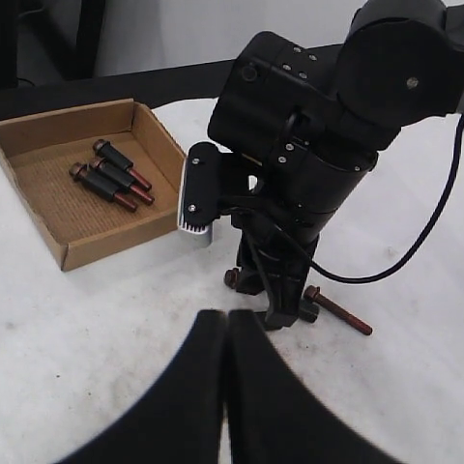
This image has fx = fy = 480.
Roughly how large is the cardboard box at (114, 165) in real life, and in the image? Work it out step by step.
Actual size ≈ 16.9 cm
Edges: (22, 201), (176, 142)
Size in the image = √((176 − 22)² + (201 − 142)²) = 165 px
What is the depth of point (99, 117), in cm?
51.3
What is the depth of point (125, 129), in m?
0.544
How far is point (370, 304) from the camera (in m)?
0.500
